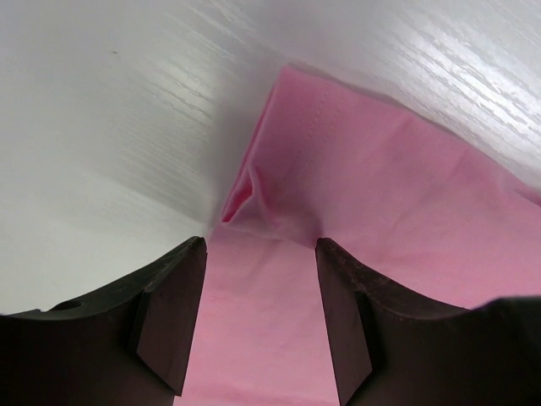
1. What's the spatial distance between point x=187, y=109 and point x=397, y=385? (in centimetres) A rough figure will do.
12cm
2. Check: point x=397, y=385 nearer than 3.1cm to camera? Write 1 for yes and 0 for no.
0
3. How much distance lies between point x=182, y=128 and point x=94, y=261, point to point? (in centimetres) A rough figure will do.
10cm
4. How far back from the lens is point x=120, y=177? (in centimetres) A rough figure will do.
15cm
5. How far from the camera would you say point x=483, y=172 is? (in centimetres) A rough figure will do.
13cm
